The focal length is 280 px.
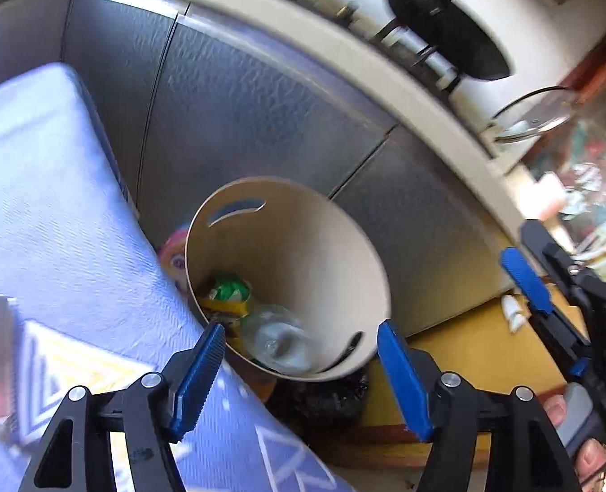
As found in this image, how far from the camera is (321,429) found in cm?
62.6

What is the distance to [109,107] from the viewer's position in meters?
0.428

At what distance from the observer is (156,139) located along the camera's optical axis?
455mm

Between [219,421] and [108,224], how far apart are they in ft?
0.431

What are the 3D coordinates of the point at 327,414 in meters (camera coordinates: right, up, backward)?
(0.059, -0.391, -0.554)

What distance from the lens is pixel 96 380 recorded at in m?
0.099

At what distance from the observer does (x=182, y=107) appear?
0.396m

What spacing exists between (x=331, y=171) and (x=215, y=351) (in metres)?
0.351

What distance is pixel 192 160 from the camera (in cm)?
46.6

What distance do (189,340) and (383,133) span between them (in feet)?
1.097

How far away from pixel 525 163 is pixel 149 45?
0.885m

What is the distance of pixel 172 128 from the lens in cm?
42.9

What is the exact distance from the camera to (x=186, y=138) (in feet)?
1.433

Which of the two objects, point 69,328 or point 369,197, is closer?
point 69,328

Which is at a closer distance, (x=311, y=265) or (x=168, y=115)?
(x=311, y=265)

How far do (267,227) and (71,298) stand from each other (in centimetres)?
24.2

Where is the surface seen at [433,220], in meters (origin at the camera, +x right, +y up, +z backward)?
(0.203, 0.041, -0.394)

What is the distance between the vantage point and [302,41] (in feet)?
0.890

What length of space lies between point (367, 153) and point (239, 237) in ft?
0.688

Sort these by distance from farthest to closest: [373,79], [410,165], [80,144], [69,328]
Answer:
[410,165] > [373,79] > [80,144] > [69,328]

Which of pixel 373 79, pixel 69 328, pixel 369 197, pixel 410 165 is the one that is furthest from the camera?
pixel 369 197

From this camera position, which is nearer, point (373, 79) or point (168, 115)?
point (373, 79)

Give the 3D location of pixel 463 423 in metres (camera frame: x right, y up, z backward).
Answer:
(0.042, -0.045, -0.052)
